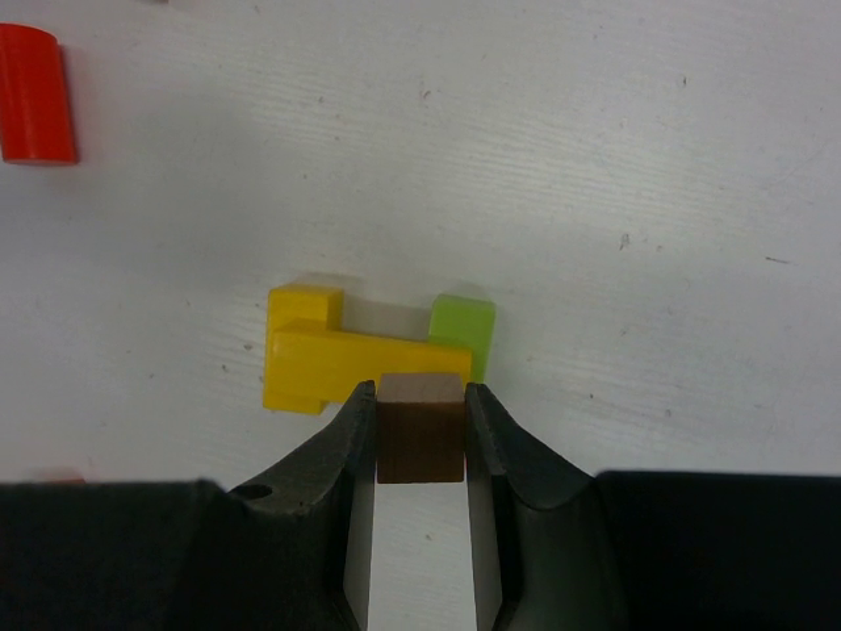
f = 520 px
[request] Out of the green block at x=463, y=321 and the red cylinder at x=36, y=128, which is closer to where the gripper's fingertips are?
A. the red cylinder
B. the green block
[reply] B
[request] Which direction in the image, down or up, should the red cylinder at x=36, y=128 be moved toward the plain brown cube at x=418, y=404?
A. up
B. down
[reply] B
[request] To reach the plain brown cube at x=418, y=404, does the red cylinder at x=36, y=128 need to go left or right, judging by the image?
A. right
B. left
[reply] A
[request] In camera depth, does carrying the plain brown cube at x=418, y=404 to the green block at x=463, y=321 take it farther from the lens or closer to the lens?
A. farther
B. closer
[reply] A
